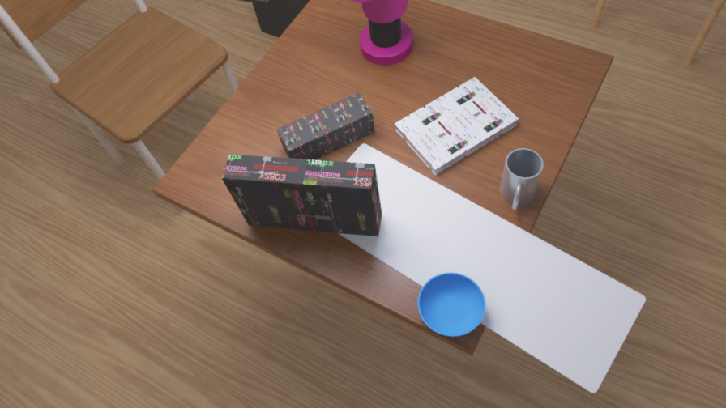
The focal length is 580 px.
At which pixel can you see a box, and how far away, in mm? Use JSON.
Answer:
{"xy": [327, 129], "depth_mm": 1286}

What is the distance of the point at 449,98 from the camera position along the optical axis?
1358 mm

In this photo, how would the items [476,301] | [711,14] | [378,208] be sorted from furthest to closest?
[711,14] → [378,208] → [476,301]

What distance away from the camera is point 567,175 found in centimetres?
202.5

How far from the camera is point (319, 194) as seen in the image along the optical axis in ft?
3.606

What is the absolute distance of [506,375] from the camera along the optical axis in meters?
1.706

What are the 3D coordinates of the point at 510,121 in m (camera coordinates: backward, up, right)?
(-1.308, 0.187, 0.333)

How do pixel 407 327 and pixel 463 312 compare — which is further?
pixel 407 327

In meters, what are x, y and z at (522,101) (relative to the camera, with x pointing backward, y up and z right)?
(-1.362, 0.240, 0.373)

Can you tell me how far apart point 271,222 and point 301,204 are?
0.121 meters

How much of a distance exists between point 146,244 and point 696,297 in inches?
71.19

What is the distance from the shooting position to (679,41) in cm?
227.7

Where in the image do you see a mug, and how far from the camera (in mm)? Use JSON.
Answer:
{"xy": [518, 185], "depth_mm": 1141}

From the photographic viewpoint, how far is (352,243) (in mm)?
1219

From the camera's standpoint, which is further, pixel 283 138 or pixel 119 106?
pixel 119 106

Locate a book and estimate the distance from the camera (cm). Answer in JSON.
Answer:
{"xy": [455, 125], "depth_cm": 131.7}

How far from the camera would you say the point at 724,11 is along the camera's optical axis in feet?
7.650

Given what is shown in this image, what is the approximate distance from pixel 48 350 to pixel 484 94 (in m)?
1.588

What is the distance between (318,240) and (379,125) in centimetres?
32.7

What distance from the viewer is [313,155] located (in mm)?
1319
